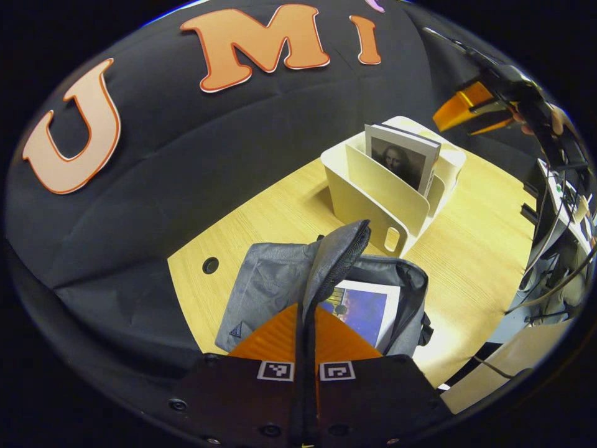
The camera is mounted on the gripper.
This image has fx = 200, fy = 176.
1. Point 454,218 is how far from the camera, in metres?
Maybe 0.427 metres.
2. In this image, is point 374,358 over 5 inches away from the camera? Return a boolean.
false
